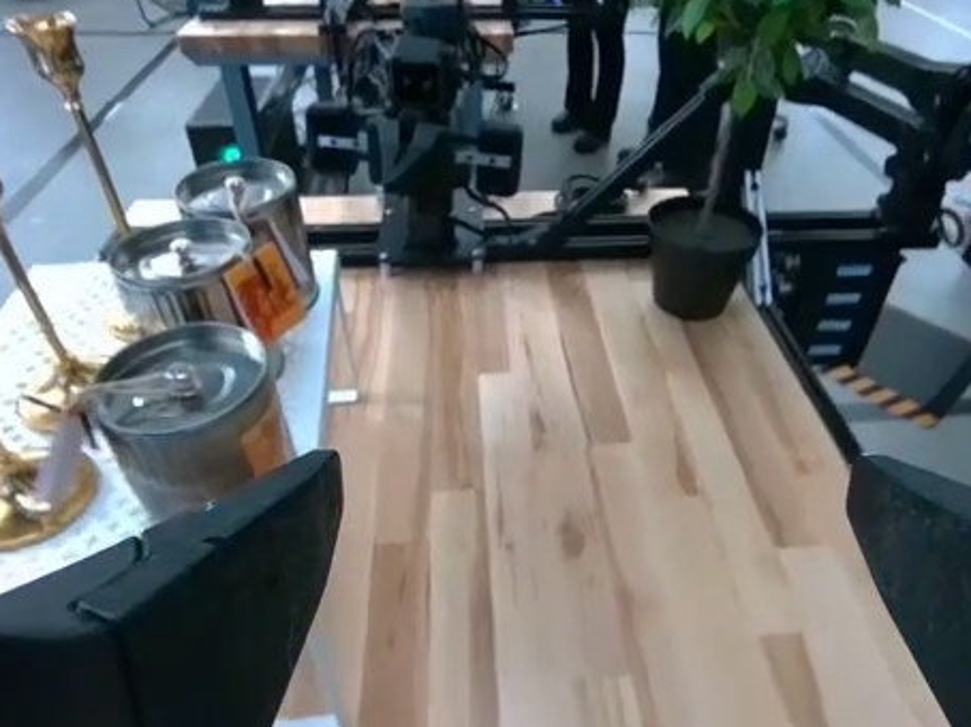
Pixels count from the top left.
**Is 200 millimetres more than the distance from the fingertips to the orange label at (x=259, y=276)?**
no

